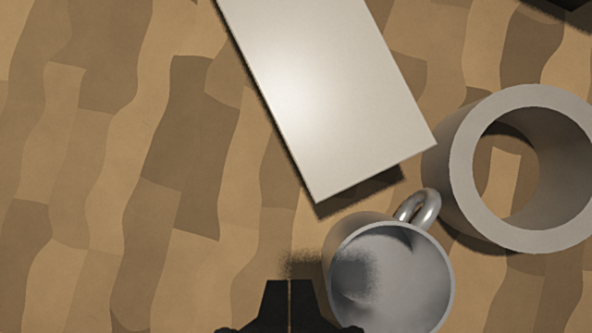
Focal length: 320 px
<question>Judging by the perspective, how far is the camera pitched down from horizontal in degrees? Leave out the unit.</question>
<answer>88</answer>
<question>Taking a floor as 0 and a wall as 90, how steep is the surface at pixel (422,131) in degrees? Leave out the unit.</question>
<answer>0</answer>
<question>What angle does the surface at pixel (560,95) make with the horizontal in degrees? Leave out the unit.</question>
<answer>0</answer>
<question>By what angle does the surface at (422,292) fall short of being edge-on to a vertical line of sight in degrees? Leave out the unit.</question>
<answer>0</answer>
